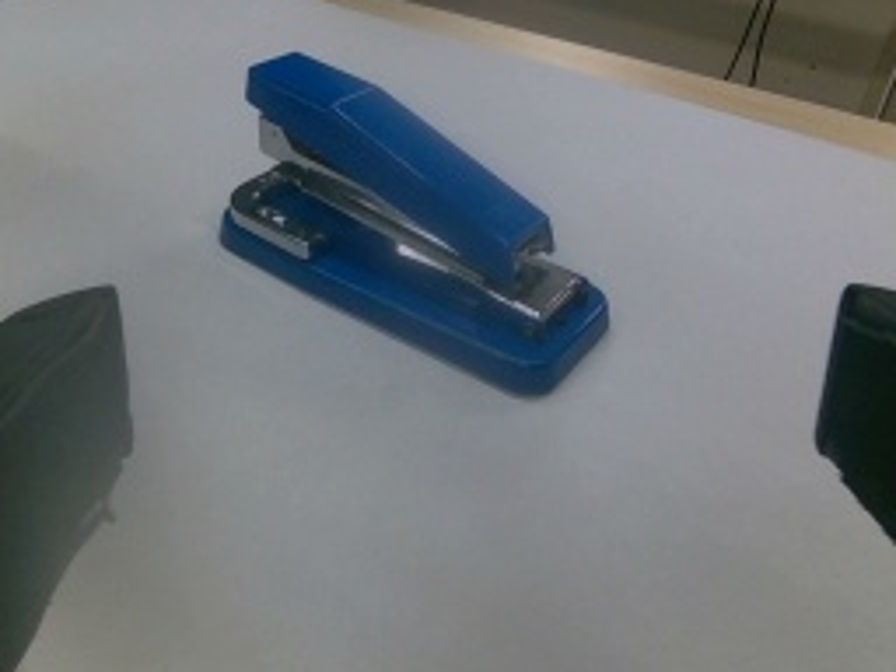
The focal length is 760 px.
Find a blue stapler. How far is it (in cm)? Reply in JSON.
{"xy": [376, 222], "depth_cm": 24.0}
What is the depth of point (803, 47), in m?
1.315
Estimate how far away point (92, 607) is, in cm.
15.9
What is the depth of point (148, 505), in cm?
17.9
